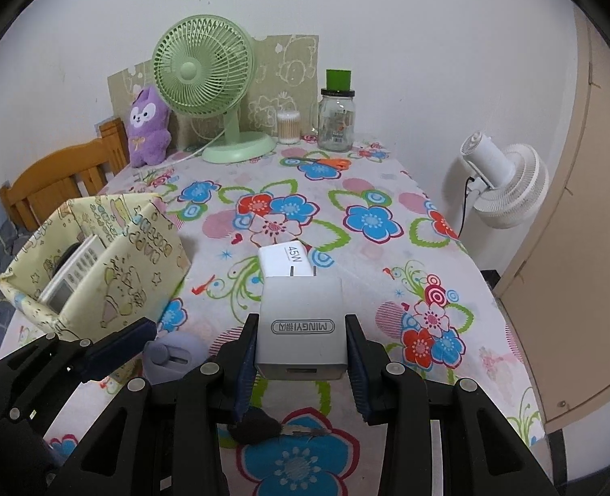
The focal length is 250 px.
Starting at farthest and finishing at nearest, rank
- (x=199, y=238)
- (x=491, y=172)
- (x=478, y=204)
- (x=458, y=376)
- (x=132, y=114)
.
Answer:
(x=478, y=204) → (x=491, y=172) → (x=132, y=114) → (x=199, y=238) → (x=458, y=376)

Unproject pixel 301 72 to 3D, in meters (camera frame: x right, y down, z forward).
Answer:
(-0.007, -0.438, 0.507)

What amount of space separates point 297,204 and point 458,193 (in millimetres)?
698

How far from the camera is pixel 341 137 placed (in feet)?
1.605

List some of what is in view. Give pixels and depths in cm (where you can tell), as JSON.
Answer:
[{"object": "floral tablecloth", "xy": [384, 175], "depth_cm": 43.2}, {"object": "white wall", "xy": [424, 42]}]

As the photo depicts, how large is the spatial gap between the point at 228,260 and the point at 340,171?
27.4 cm

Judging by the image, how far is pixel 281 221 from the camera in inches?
12.71

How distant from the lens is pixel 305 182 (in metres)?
0.402

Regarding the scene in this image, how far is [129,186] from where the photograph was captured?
1.435ft

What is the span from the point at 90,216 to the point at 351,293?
0.321m

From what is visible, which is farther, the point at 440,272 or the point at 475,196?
the point at 475,196

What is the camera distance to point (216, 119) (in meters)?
0.572

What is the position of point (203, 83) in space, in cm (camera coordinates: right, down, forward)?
(-17.3, -28.5, 33.3)

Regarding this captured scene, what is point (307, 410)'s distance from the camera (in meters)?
0.154

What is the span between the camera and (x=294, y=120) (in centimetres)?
52.4

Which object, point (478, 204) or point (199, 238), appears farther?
point (478, 204)

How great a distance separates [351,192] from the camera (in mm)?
379

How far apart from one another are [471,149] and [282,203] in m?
0.526
